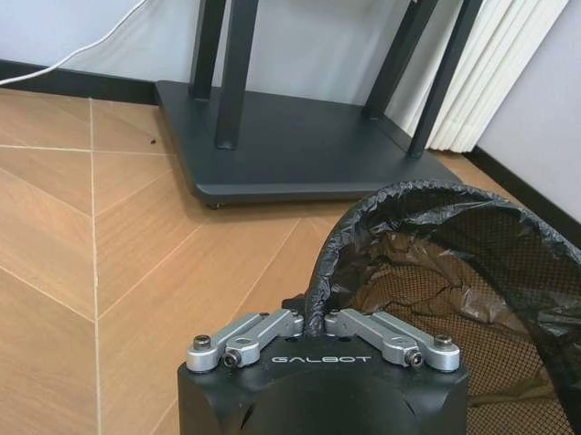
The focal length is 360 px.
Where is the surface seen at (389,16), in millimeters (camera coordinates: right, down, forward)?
(277, -564, 1010)

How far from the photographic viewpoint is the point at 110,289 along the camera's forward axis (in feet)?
1.609

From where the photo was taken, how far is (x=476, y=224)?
0.240 metres

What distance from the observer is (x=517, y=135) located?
117.9cm

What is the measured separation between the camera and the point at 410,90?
1.060m

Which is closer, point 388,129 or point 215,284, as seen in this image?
point 215,284

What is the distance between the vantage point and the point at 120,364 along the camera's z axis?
41.9 centimetres

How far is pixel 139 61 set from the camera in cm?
85.0

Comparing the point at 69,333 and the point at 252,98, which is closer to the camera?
the point at 69,333

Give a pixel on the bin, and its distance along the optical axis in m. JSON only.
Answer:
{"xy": [428, 249], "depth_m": 0.253}

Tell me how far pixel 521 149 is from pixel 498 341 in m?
1.149

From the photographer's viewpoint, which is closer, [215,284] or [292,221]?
[215,284]

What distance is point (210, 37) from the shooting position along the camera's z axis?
29.51 inches

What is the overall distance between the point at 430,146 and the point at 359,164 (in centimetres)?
51.6

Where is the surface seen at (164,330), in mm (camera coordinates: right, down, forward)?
(-165, 148, 468)

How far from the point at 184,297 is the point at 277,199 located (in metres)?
0.245

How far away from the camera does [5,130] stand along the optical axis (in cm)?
68.0

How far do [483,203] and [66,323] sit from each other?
0.469 meters
